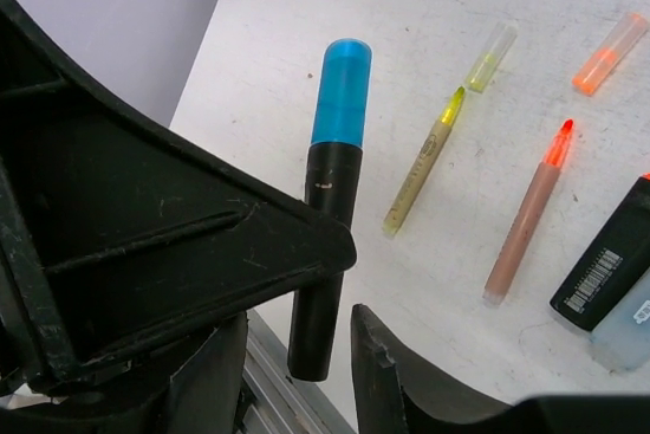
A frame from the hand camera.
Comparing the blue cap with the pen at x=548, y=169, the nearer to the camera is the blue cap.
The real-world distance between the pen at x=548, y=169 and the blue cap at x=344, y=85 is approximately 16 cm.
